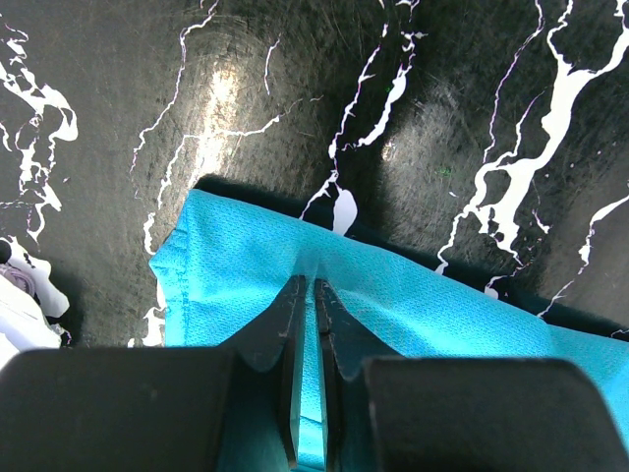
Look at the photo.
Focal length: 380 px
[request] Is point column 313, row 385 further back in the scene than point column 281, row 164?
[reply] Yes.
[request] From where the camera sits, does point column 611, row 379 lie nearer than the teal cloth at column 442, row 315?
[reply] Yes.
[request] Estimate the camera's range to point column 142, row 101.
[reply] 12 cm.
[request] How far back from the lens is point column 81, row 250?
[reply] 15 cm.
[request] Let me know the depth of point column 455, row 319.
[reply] 14 cm.
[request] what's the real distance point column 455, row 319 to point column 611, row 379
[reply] 11 cm.
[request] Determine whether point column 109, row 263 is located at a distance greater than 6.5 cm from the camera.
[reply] Yes.
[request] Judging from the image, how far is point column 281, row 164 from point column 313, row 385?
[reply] 9 cm.
